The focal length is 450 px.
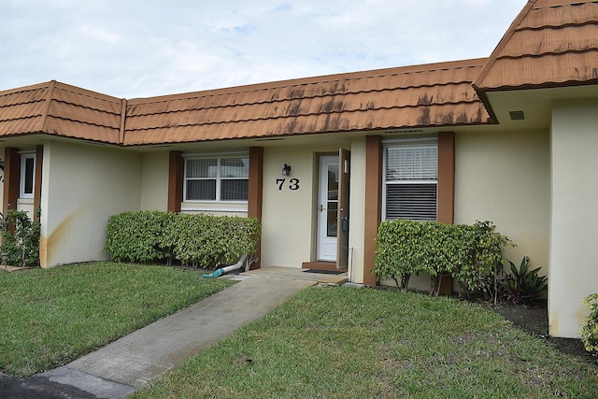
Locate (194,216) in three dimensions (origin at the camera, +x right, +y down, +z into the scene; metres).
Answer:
(-2.23, 0.36, 9.60)

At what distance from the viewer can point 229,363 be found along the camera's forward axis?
4.45 metres

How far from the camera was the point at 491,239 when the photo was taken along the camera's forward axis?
6.73 metres

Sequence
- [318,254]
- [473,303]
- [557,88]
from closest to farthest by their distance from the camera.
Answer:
1. [557,88]
2. [473,303]
3. [318,254]

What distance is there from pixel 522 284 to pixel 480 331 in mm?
2080

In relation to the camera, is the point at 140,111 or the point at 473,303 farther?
the point at 140,111

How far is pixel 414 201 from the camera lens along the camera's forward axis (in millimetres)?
8070

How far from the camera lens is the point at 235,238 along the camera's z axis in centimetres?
902

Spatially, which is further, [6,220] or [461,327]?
[6,220]

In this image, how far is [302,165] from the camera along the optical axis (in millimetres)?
9547

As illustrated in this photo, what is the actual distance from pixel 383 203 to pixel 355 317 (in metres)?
2.98

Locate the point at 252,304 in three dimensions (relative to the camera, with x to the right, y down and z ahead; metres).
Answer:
(-0.68, 1.54, 6.57)

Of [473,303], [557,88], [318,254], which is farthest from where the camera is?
[318,254]

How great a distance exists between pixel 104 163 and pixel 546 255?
939cm

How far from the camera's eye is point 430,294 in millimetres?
7328

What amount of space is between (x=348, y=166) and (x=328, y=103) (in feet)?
4.11

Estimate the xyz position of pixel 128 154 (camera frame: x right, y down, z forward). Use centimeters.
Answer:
(-425, -112, 1116)

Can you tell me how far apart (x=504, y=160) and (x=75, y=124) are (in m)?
8.47

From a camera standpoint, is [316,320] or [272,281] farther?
[272,281]

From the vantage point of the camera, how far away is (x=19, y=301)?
682 centimetres

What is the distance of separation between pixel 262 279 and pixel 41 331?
141 inches

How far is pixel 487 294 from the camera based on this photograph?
6.92 meters

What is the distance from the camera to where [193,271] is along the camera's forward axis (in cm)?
908
